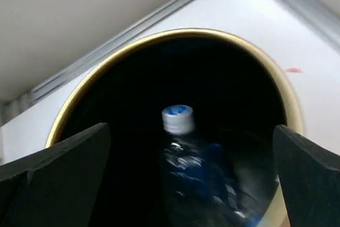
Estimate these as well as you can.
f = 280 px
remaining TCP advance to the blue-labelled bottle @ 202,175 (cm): 5
